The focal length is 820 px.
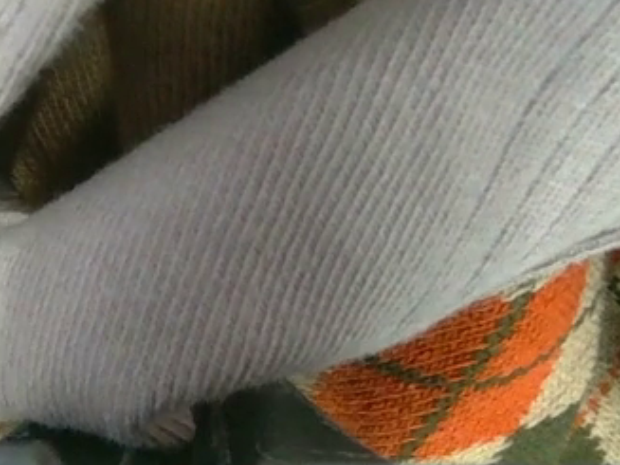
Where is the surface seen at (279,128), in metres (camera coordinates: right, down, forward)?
(-0.003, -0.011, 0.086)

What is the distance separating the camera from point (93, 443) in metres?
0.08

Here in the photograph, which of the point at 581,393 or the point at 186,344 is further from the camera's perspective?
the point at 581,393

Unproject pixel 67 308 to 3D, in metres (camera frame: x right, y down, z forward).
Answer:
(-0.027, 0.008, 0.089)

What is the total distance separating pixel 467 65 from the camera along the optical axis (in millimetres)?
86

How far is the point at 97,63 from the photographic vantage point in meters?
0.09

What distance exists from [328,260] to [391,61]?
0.02m

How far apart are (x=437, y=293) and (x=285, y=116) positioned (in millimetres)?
26

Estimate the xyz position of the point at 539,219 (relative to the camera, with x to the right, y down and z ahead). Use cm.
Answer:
(2.4, -0.2, 9.2)

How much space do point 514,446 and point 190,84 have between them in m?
0.08

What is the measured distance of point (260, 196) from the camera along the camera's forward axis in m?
0.09

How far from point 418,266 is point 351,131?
0.054 ft

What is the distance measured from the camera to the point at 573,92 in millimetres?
88

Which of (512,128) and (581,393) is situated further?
(581,393)

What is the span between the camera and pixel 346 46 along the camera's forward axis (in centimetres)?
8.6

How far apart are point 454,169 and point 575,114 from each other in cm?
1.4

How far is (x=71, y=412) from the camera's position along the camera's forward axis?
8.3 centimetres

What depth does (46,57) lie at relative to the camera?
86 mm

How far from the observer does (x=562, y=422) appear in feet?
0.48
